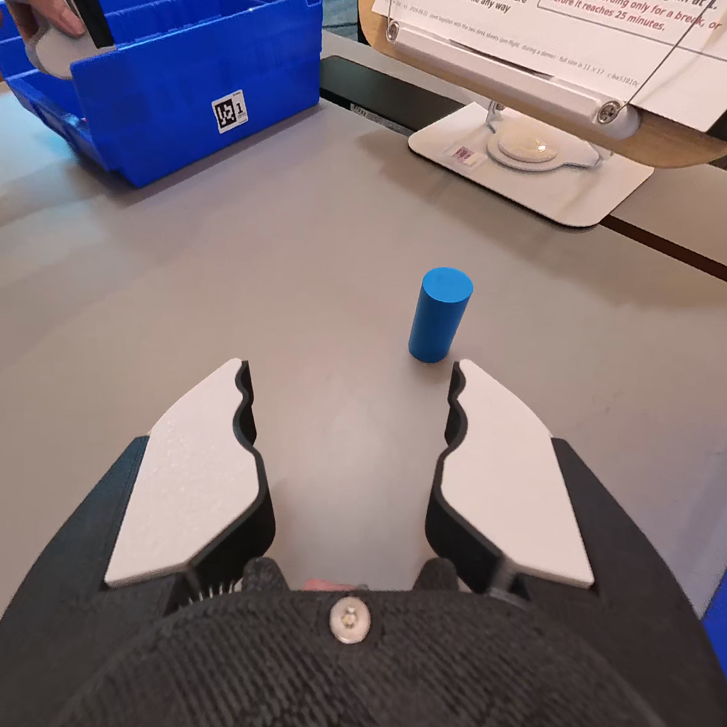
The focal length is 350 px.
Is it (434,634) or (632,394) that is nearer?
(434,634)

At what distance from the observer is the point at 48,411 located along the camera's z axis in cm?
21.8

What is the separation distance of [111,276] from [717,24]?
1.403 ft

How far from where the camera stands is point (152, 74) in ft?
1.012

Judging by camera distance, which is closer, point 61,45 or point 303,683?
point 303,683

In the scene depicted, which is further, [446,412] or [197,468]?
[446,412]

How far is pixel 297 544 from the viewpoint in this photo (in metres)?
0.181

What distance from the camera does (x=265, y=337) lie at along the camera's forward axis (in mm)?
257

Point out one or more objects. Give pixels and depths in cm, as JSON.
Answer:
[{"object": "document stand", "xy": [562, 57], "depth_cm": 24.4}, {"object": "grey table", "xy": [161, 279], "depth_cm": 28.8}, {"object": "blue cylinder", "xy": [440, 315], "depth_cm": 20.8}, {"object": "blue bin", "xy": [188, 79], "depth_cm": 33.2}]

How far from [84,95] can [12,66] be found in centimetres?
20.4

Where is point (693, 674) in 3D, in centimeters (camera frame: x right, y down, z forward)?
(4.6, 4.3, 4.8)

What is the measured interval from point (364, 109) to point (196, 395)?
0.507 metres

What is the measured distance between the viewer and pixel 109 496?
6.9cm

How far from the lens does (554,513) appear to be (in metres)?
0.070

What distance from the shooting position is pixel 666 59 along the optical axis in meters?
0.216

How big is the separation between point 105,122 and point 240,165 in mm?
122

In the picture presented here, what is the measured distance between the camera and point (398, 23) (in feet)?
0.975

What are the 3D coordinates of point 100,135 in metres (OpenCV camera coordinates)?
(-0.231, -0.198, 0.304)
